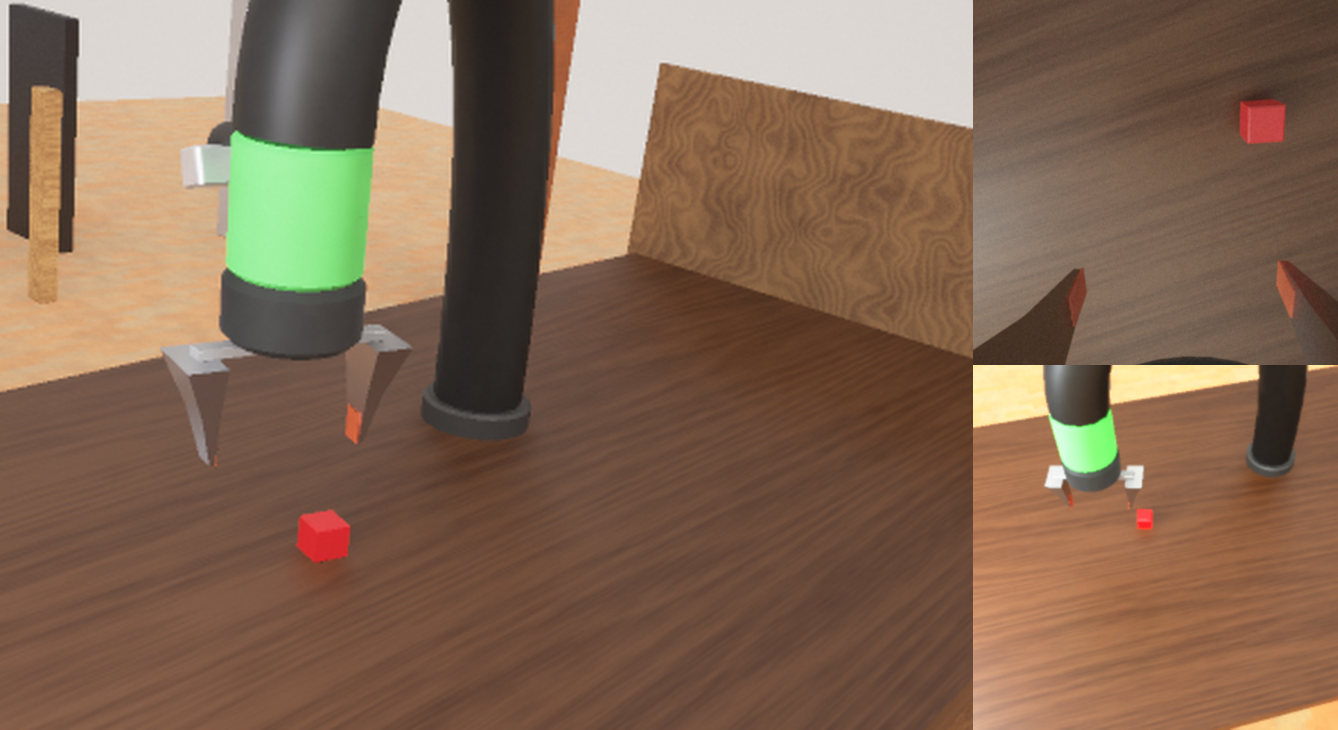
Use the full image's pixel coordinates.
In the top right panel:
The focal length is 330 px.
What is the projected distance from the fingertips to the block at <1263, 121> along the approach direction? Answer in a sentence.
The fingertips would draw even with the block at <1263, 121> after a forward move of 7.9 cm.
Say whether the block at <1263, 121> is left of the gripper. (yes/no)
no
